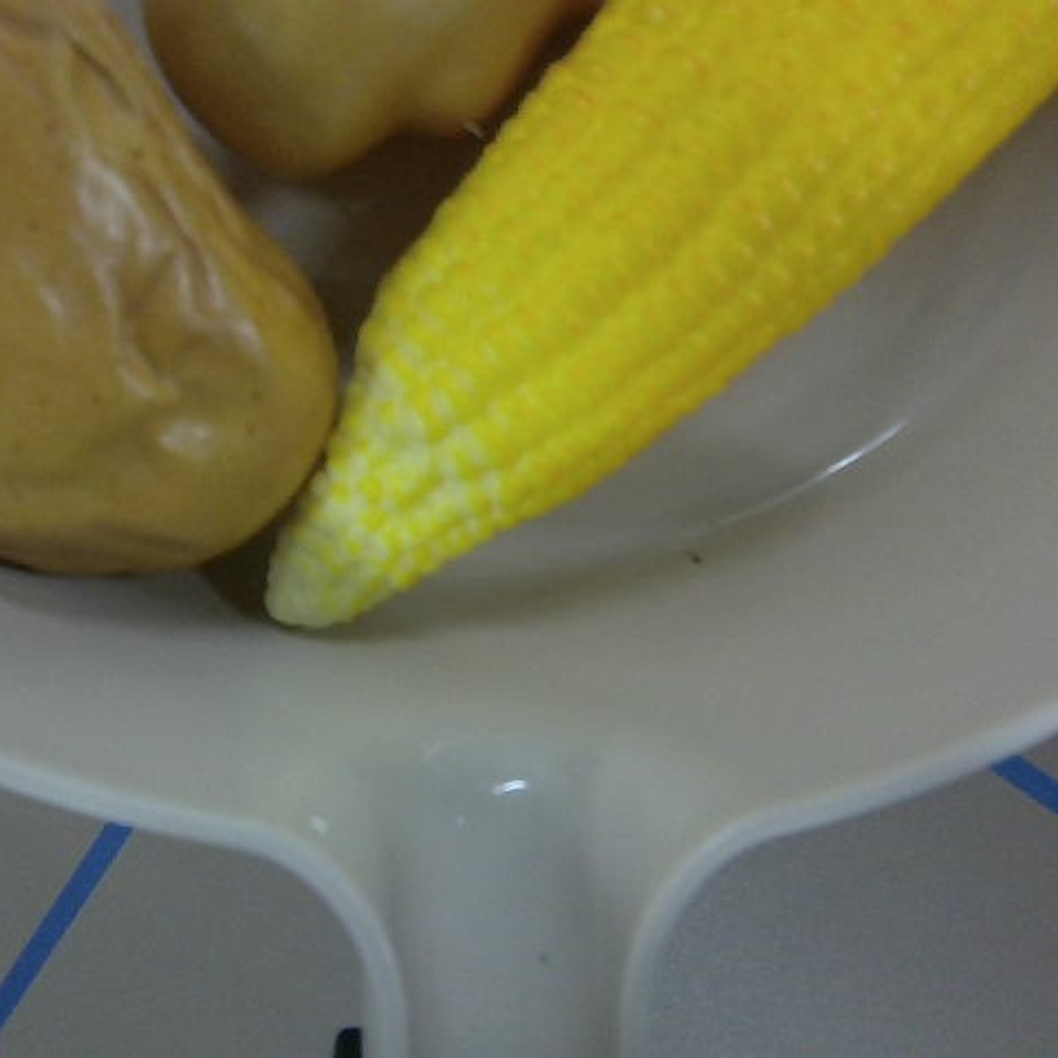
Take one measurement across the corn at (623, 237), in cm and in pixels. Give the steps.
Physical size ≈ 4.4 cm
Edge pixels: (512, 120), (746, 366)
Size in pixels = √((746 − 512)² + (366 − 120)²) = 340 px
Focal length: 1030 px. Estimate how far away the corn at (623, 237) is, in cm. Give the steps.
Distance from the camera = focal length × physical size ÷ size in pixels = 1030 × 4.4 ÷ 340 = 13.3 cm
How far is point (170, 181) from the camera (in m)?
0.117
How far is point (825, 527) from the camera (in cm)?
14.9
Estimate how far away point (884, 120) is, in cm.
12.2
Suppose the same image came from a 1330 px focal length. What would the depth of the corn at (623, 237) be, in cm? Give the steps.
Distance from the camera = focal length × physical size ÷ size in pixels = 1330 × 4.4 ÷ 340 = 17.2 cm
